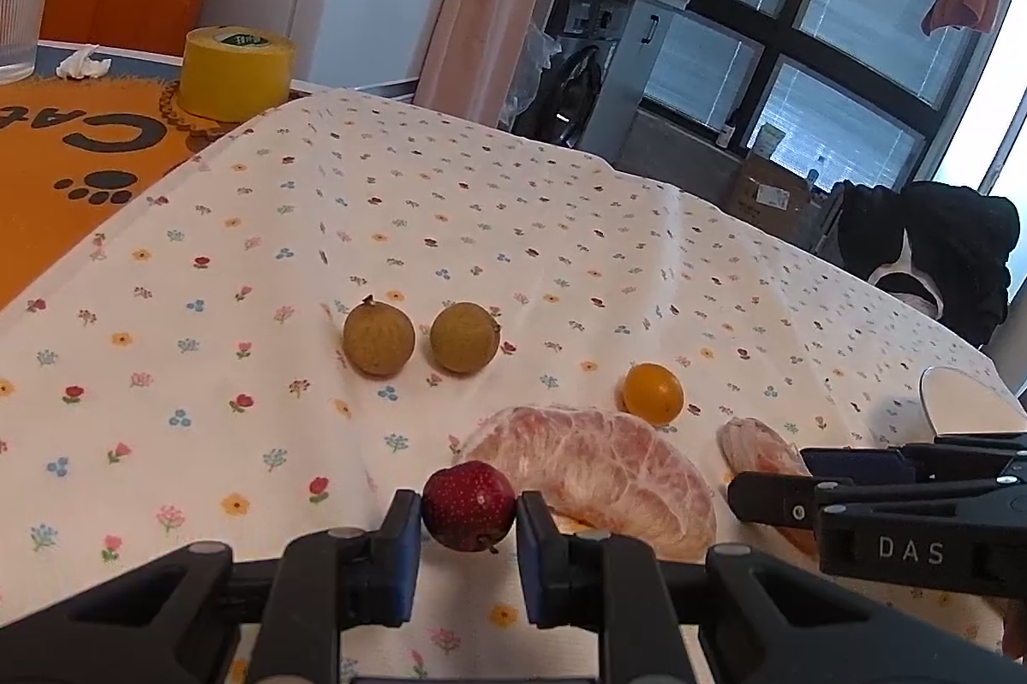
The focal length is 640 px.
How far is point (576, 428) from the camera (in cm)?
20.6
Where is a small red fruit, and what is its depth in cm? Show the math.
Pixel: (466, 500)
Edge pixels: (468, 462), (468, 551)
Span in the image = 551 - 462 = 89 px
Physical span ≈ 2.2 cm
Depth = focal length * physical span / span in the image = 640 * 2.2 / 89 = 15.8 cm
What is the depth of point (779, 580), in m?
0.083
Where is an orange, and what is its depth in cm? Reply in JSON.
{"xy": [651, 391], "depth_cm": 24.1}
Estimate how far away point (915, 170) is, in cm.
213.9
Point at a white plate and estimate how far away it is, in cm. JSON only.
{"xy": [960, 403], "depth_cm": 31.2}
